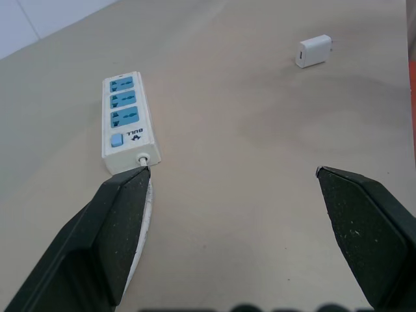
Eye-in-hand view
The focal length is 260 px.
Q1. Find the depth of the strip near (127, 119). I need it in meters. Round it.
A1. 0.27 m

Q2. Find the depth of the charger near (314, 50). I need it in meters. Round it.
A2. 0.36 m

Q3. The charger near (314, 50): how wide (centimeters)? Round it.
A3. 4 cm

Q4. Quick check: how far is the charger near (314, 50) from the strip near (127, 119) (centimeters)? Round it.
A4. 28 cm

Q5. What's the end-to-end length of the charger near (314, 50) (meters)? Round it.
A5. 0.05 m

